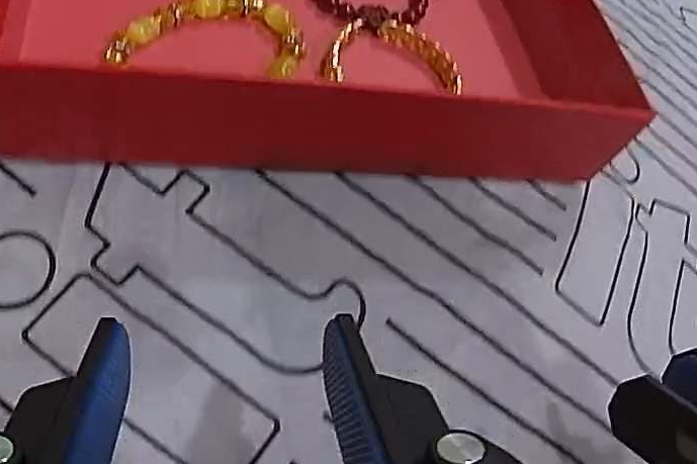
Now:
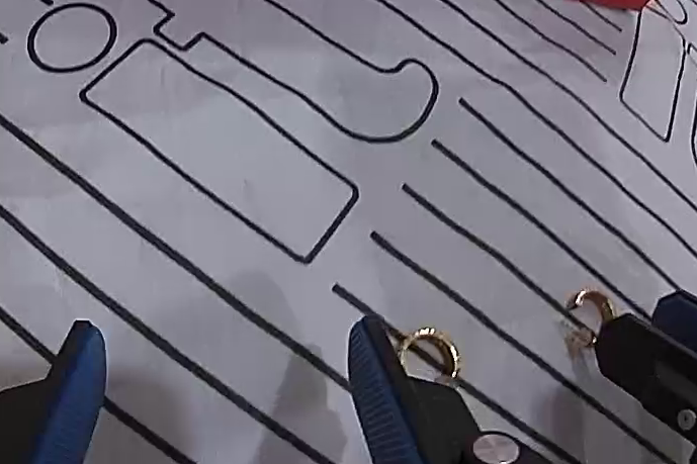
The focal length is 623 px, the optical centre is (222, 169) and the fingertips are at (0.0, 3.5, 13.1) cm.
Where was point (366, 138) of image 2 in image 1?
[290, 370]
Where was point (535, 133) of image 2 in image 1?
[460, 343]
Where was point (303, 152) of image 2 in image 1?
[229, 388]
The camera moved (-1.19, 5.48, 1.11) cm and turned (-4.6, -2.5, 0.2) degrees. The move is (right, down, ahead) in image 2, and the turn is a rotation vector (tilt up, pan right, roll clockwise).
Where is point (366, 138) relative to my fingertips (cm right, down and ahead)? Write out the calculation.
Same point in image 1: (290, 370)
Lens distortion: small
Corrected for the turn = (290, 370) rotated by (4.6, 2.5, -0.2) degrees = (316, 317)
Parallax in y = 317 - 138 = 179 px
Pixels from centre = 317 - 169 = 148 px
Depth = (focal length × move down - pixels from centre × move ahead) / parallax = (623 × 5.48 - 148 × 1.11) / 179 = (3414.04 - 164.28) / 179 = 3249.76 / 179 = 18.2 cm
Right of the camera = (x - centre x) × depth / focal length = (366 - 222) × 18.2 / 623 = 4.2 cm
Down from the camera = (y - centre y) × depth / focal length = (138 - 169) × 18.2 / 623 = -0.9 cm
From the fingertips = (right, down, depth) - fingertips = (4.2, -0.9, 18.2) - (0.0, 3.5, 13.1) = (4.2, -4.4, 5.1) cm
Between the fingers? no
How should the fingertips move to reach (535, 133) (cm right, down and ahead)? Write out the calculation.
Same point in image 1: (460, 343)
Lens distortion: too large to triangulate
Depth ≈ 18.3 cm
Right of the camera ≈ 10.1 cm
Down from the camera ≈ -1.2 cm
From the fingertips = (right, down, depth) - fingertips = (10.1, -1.2, 18.3) - (0.0, 3.5, 13.1) = (10.1, -4.7, 5.2) cm
Between the fingers? no
